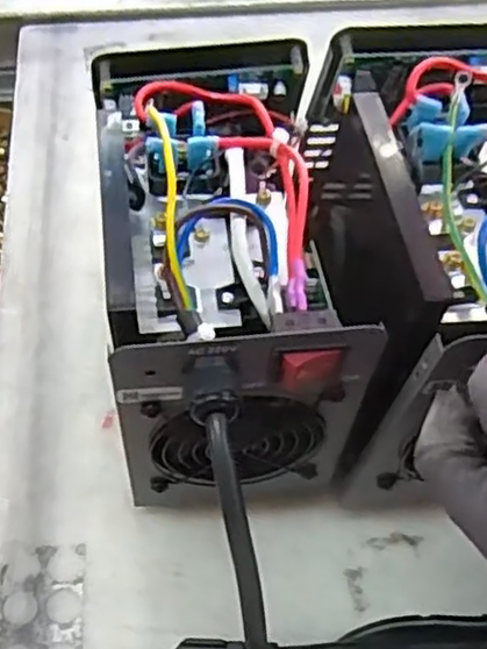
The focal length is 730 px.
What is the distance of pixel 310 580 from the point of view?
406mm

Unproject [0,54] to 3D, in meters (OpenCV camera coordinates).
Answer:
(-0.228, -0.246, 0.723)

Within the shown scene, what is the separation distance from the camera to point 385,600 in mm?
396

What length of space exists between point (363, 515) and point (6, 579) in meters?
0.212

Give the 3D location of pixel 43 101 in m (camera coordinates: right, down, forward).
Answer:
(-0.166, -0.179, 0.636)

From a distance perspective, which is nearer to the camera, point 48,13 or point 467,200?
point 467,200

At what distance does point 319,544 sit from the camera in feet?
1.378

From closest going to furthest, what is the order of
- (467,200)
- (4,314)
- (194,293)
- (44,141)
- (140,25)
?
(194,293) < (467,200) < (4,314) < (44,141) < (140,25)

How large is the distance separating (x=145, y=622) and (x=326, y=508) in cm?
12.7

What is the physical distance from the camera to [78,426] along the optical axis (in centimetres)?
45.5

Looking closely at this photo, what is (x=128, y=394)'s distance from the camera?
1.042ft

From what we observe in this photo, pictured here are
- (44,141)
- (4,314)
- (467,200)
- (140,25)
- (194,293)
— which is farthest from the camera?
(140,25)

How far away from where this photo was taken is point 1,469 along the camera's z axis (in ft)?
1.430

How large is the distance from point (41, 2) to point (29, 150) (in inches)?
7.30

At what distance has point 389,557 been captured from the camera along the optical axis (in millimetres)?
413

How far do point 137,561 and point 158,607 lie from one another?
0.030 meters

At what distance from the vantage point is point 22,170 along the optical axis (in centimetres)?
59.2

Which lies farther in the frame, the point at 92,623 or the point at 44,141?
the point at 44,141

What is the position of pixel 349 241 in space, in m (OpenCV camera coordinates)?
(0.063, -0.047, 0.463)

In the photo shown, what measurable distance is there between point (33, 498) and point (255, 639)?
191 millimetres

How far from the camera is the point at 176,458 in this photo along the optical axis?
357 millimetres

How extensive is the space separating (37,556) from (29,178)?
310 mm

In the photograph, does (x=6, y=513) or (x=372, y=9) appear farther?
(x=372, y=9)
